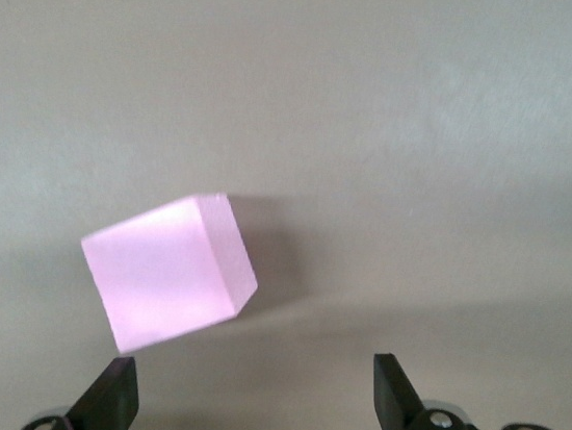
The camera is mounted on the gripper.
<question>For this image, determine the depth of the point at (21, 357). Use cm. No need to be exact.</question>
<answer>27 cm.</answer>
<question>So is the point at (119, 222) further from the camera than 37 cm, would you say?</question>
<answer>No.</answer>
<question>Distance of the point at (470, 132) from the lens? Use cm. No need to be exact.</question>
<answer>22 cm.</answer>
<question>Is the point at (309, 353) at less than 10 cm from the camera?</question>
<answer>No.</answer>
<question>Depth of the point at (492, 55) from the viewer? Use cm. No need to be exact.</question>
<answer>22 cm.</answer>
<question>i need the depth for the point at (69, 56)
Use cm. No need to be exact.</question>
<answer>25 cm.</answer>
